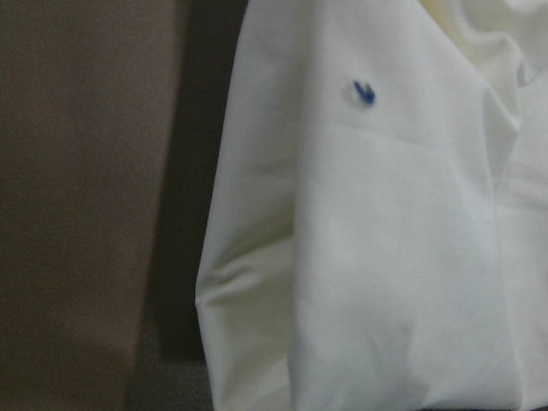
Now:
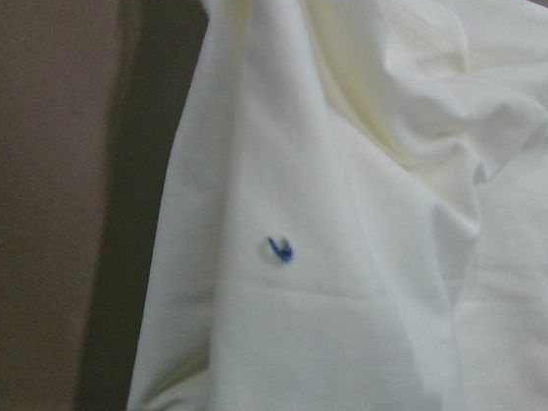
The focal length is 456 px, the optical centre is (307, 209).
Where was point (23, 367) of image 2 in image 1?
[102, 227]
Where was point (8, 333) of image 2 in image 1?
[89, 194]
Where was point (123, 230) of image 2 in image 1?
[191, 107]
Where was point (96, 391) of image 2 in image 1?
[168, 257]
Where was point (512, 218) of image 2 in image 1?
[542, 131]
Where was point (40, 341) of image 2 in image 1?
[118, 205]
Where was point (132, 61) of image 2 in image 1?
out of view
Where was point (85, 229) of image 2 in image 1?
[158, 102]
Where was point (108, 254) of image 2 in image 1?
[178, 129]
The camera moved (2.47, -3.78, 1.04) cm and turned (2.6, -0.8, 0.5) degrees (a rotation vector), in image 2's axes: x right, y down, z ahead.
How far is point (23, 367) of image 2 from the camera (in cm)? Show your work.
In image 1: (102, 227)
Lens distortion: small
Corrected for the turn = (102, 227) rotated by (-2.6, 0.8, -0.5) degrees = (109, 249)
Parallax in y = 249 − 367 = -118 px
Pixels from centre = 249 − 209 = 40 px
Depth = (focal length × move down − pixels from centre × move ahead) ÷ parallax = (456 × (-3.78) − 40 × 1.04) ÷ (-118) = (-1723.68 − 41.6) ÷ (-118) = -1765.28 ÷ (-118) = 15.0 cm
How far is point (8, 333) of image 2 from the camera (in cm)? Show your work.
In image 1: (89, 194)
Lens distortion: small
Corrected for the turn = (89, 194) rotated by (-2.6, 0.8, -0.5) degrees = (97, 217)
Parallax in y = 217 − 333 = -116 px
Pixels from centre = 217 − 209 = 8 px
Depth = (focal length × move down − pixels from centre × move ahead) ÷ parallax = (456 × (-3.78) − 8 × 1.04) ÷ (-116) = (-1723.68 − 8.32) ÷ (-116) = -1732 ÷ (-116) = 14.9 cm
